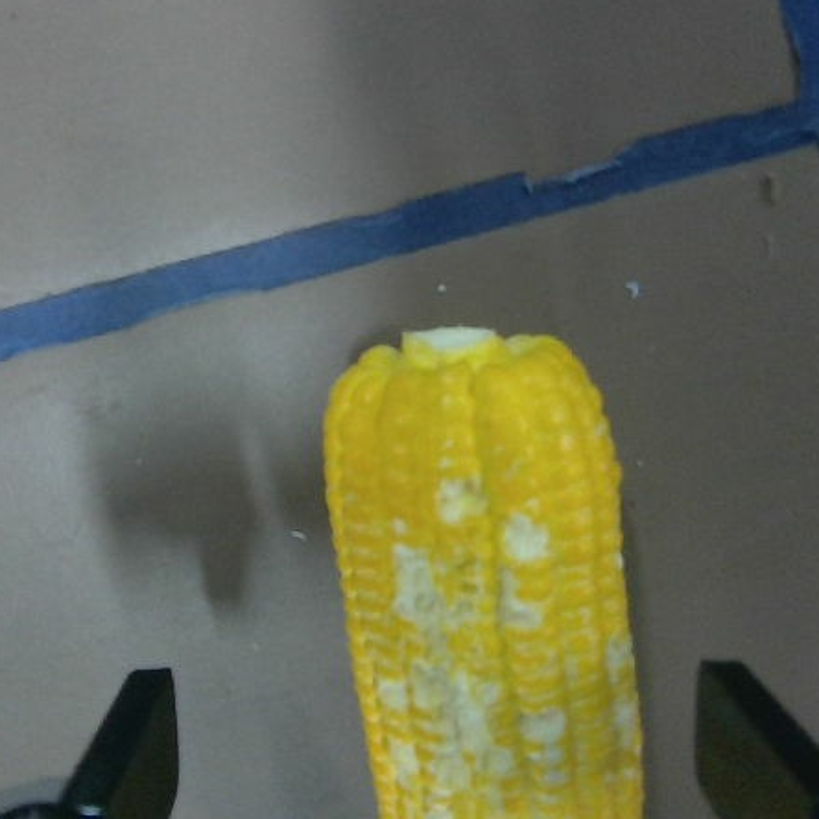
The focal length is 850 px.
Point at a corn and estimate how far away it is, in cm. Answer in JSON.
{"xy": [474, 473], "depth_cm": 13.0}
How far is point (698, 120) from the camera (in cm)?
17.0
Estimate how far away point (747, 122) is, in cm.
17.0
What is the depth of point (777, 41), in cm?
16.8
